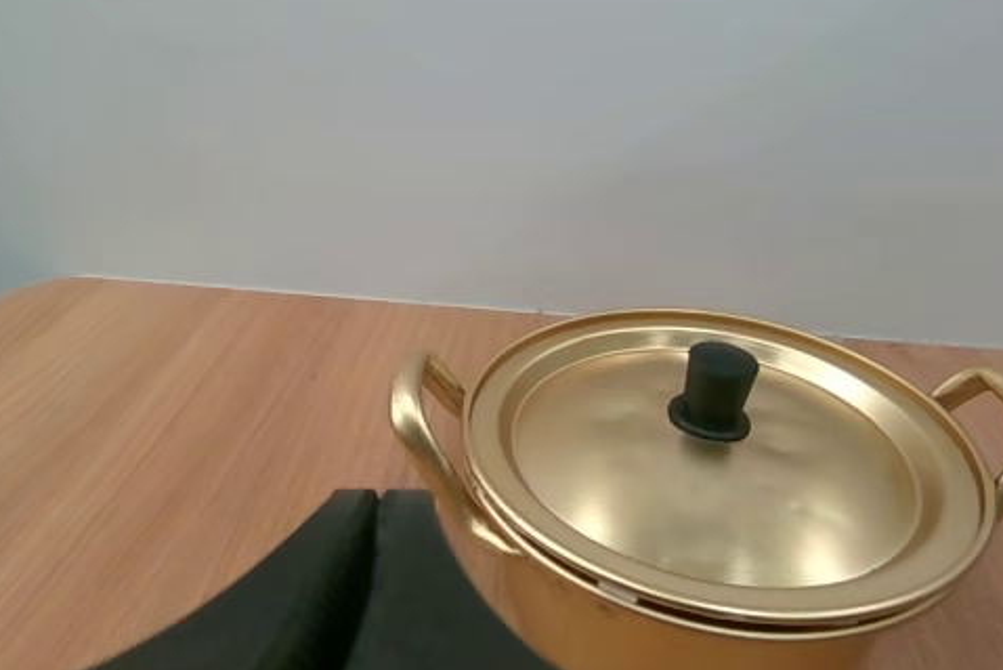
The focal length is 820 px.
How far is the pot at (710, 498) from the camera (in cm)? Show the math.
Real size ≈ 15.5 cm
Opposite edges: (412, 459), (960, 575)
Size in the image = √((960 − 412)² + (575 − 459)²) = 560 px
Distance from the camera = focal length × real size ÷ size in the image = 820 × 15.5 ÷ 560 = 22.7 cm
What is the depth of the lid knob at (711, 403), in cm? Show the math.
Real size ≈ 3.0 cm
Opposite edges: (706, 437), (720, 344)
Size in the image = √((720 − 706)² + (437 − 344)²) = 94 px
Distance from the camera = focal length × real size ÷ size in the image = 820 × 3.0 ÷ 94 = 26.2 cm
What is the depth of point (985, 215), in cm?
44.2
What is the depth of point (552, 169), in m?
0.458
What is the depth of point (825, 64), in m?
0.416
